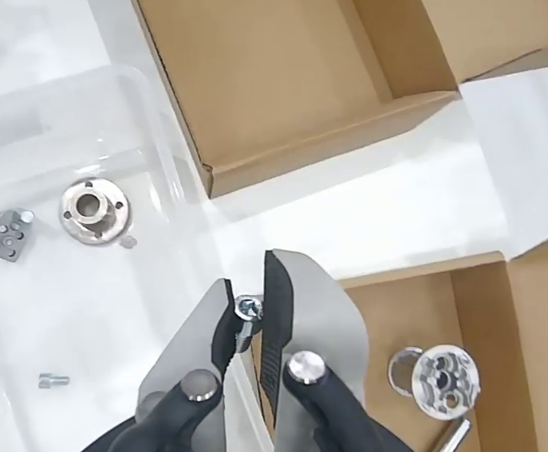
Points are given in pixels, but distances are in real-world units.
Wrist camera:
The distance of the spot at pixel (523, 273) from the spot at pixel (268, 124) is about 0.245 m.
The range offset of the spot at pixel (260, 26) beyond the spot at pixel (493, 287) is 0.064 m.
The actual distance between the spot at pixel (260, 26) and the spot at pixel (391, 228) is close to 0.227 m.
